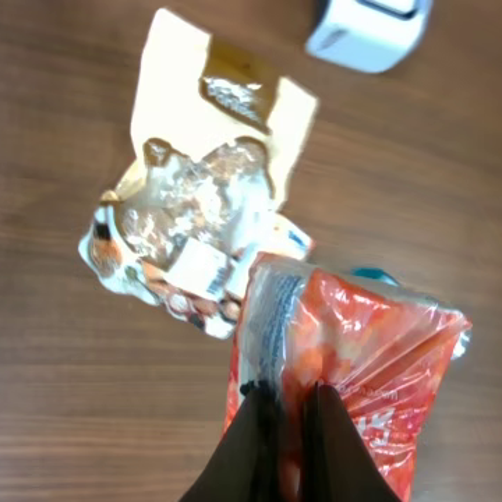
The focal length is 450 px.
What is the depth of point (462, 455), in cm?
50.1
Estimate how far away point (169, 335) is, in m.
0.366
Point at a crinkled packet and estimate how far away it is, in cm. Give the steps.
Location: (187, 221)
Edges: (173, 314), (256, 59)
Size in pixels = √((256 − 173)² + (314 − 59)²) = 268 px
True size ≈ 21.7 cm
Distance from the camera = focal length × true size / size in pixels = 450 × 21.7 / 268 = 36.4 cm
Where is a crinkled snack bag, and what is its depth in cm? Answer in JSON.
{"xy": [360, 335], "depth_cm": 9.9}
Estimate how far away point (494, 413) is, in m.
0.520
